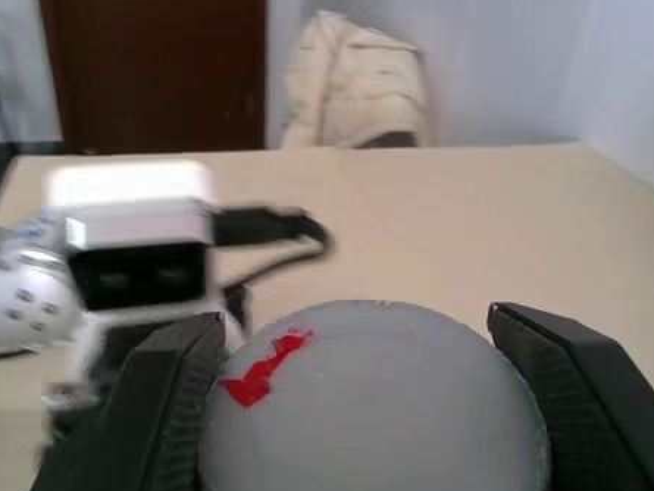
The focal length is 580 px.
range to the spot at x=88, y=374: 19 cm
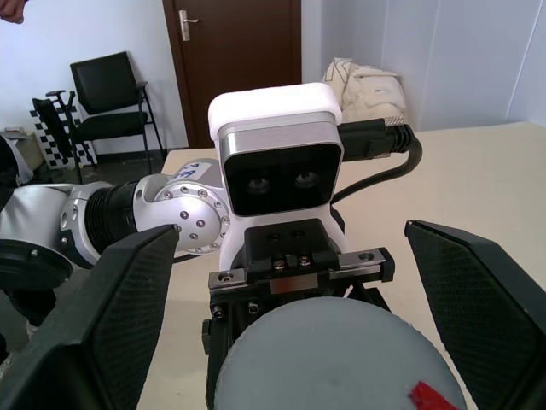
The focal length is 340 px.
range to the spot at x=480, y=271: 7 cm
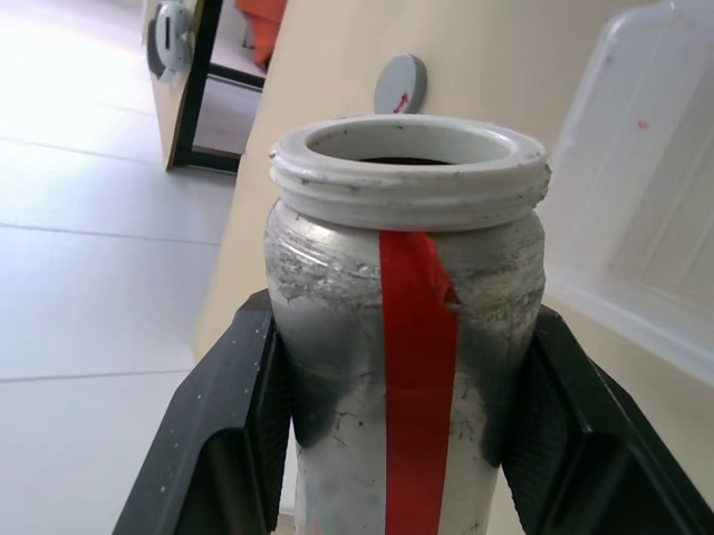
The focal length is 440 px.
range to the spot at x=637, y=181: 18 cm
